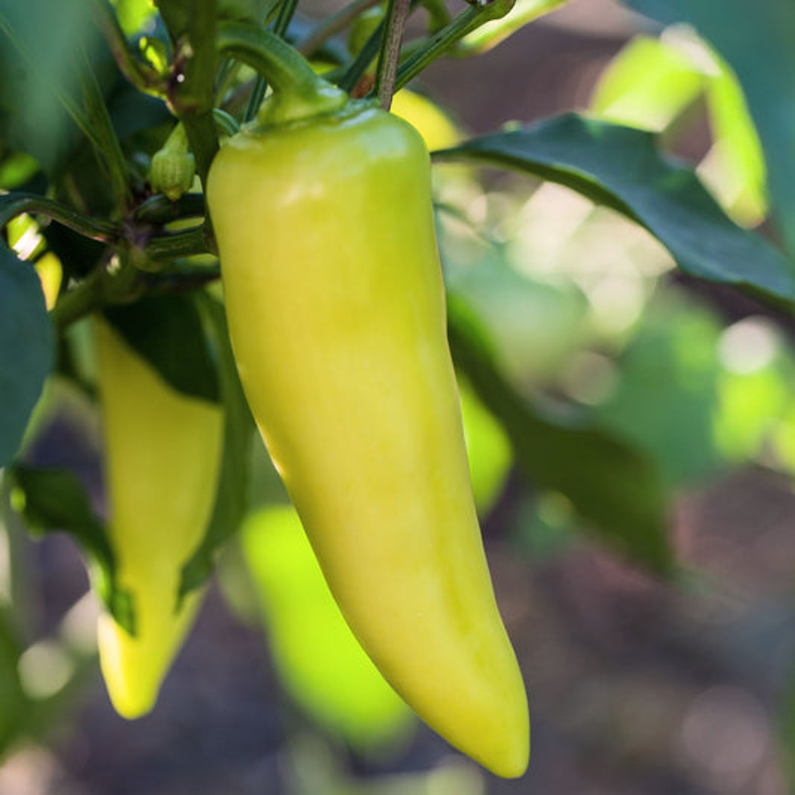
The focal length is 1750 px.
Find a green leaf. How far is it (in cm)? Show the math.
Pixel: (230, 457)
Endpoints: (197, 585), (221, 308)
Size in pixels = √((221 - 197)² + (585 - 308)²) = 278 px
Real size ≈ 6.0 cm
Depth = focal length × real size / size in pixels = 1750 × 6.0 / 278 = 37.8 cm
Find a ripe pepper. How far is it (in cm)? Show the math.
Pixel: (369, 398)
Endpoints: (267, 41), (500, 774)
Size in pixels = √((500 - 267)² + (774 - 41)²) = 769 px
Real size ≈ 12.4 cm
Depth = focal length × real size / size in pixels = 1750 × 12.4 / 769 = 28.2 cm
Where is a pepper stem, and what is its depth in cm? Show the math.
Pixel: (281, 75)
Endpoints: (222, 24), (330, 112)
Size in pixels = √((330 - 222)² + (112 - 24)²) = 139 px
Real size ≈ 2.2 cm
Depth = focal length × real size / size in pixels = 1750 × 2.2 / 139 = 27.7 cm
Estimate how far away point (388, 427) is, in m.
0.283
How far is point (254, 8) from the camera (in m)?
0.277
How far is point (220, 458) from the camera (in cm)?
39.1
